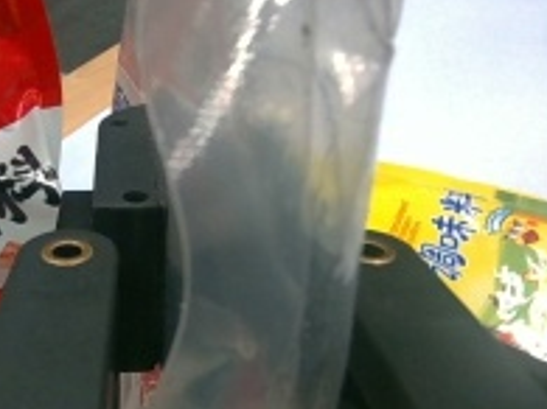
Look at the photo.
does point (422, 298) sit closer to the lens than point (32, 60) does yes
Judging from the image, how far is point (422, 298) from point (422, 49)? Straight line: 43.0 centimeters.
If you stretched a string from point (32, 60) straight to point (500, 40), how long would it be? They're about 38.2 centimeters apart.
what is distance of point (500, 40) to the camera Estimated at 48.6 centimeters.
